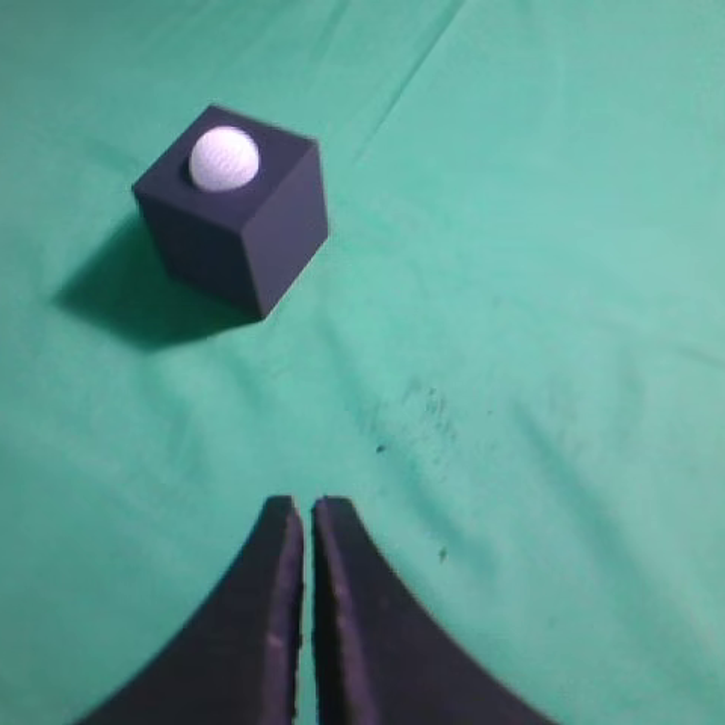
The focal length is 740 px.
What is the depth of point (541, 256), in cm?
47.7
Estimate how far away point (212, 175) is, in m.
0.418
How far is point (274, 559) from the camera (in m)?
0.092
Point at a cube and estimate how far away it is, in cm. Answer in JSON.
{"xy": [237, 203], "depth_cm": 41.6}
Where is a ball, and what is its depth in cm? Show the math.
Pixel: (225, 160)
Edges: (189, 160), (259, 160)
Apparent size = 259 − 189 = 70 px
Real size ≈ 3.9 cm
Distance from the camera = focal length × real size / apparent size = 740 × 3.9 / 70 = 41.2 cm
